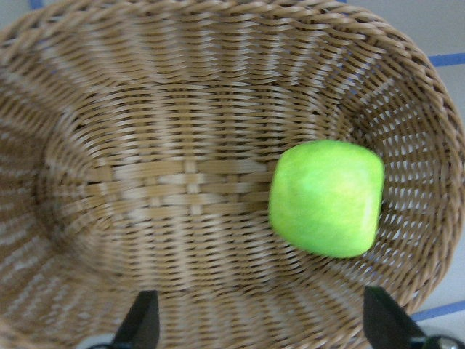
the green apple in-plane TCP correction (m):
0.05 to the right, 0.04 up
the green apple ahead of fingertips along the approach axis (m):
0.06
